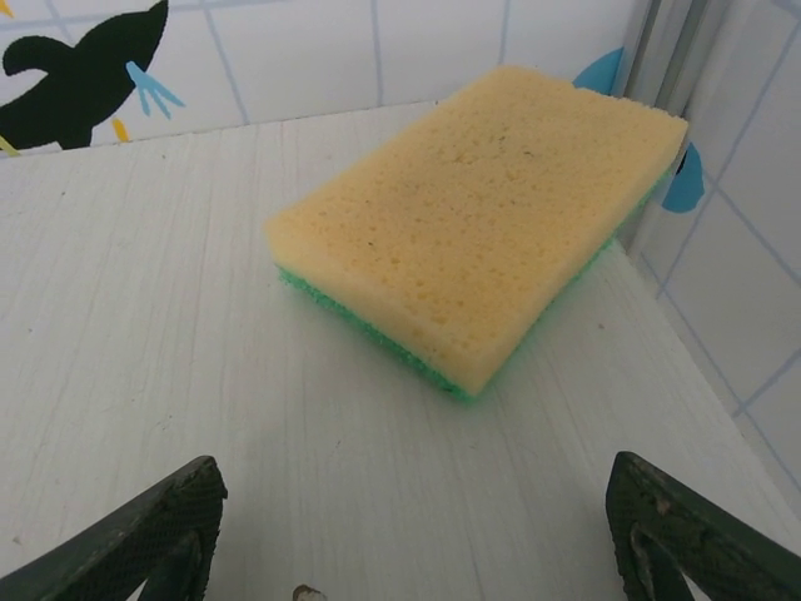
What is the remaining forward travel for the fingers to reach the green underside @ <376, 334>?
The fingertips would draw level with the green underside @ <376, 334> after a forward move of 3.6 cm.
